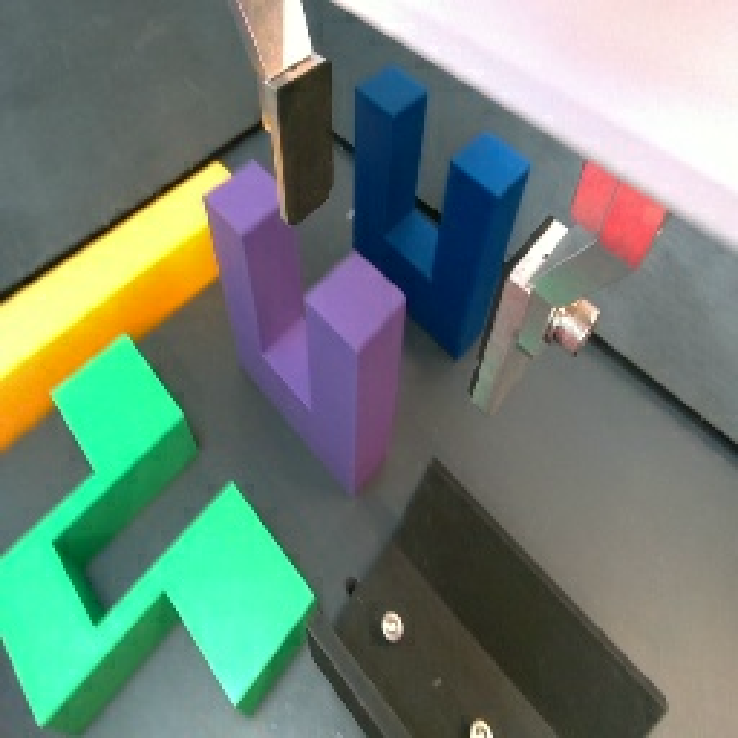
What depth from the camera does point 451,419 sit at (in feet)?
0.91

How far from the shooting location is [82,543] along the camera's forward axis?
0.726ft

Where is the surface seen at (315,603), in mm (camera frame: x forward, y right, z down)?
(205, -20, 79)

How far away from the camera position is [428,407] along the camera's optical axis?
0.919 feet

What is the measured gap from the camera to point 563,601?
19.4 centimetres

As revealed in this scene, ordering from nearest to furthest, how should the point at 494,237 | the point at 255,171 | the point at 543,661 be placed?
the point at 543,661, the point at 255,171, the point at 494,237

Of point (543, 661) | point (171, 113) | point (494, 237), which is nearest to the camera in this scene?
point (543, 661)

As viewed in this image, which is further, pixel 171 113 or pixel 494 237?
pixel 171 113

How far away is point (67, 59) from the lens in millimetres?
315

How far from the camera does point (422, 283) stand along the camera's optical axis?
28.8cm

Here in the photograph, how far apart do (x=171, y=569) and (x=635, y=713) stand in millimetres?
201

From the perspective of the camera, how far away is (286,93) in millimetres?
124

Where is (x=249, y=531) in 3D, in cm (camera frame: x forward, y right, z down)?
(21.0, -5.2, 5.6)

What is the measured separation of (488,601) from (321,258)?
21.1cm

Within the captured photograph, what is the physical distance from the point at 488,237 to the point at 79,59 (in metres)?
0.30

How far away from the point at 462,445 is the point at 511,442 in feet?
0.10

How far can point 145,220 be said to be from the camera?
0.960 feet

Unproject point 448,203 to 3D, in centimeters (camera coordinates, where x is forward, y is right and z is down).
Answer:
(24.1, 4.7, -6.8)

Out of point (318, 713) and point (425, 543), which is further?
point (425, 543)

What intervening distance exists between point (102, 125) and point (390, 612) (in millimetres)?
323

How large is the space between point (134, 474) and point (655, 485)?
0.29 m

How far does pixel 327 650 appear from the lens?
0.17 meters
